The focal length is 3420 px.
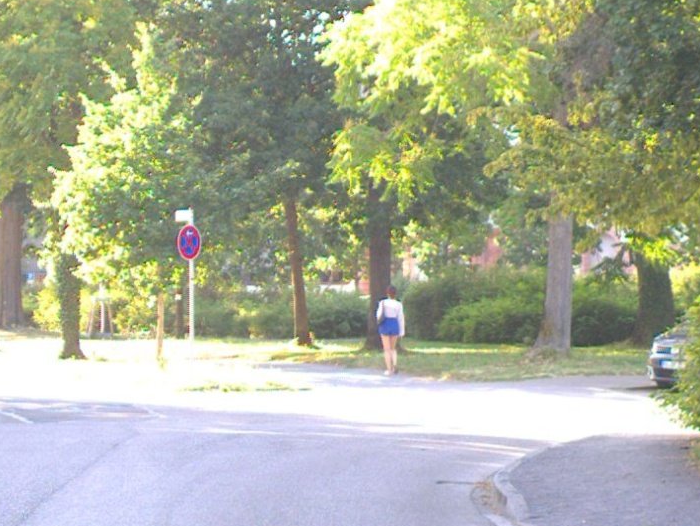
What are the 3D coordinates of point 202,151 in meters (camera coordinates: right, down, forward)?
(-2.84, -2.13, 65.95)

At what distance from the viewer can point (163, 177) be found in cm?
6479

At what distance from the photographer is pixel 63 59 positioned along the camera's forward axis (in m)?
75.2

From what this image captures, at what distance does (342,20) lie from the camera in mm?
76032

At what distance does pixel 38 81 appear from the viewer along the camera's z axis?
7625 cm

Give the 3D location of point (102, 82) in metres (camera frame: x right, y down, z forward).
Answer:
(-5.53, -4.00, 76.45)

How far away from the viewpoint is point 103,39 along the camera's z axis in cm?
7677

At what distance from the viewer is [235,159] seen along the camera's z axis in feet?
249

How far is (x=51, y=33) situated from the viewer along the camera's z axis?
245 feet

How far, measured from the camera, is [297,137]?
245 feet

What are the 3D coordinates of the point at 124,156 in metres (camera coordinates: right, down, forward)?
(-4.35, -2.03, 65.91)

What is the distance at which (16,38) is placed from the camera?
75147mm
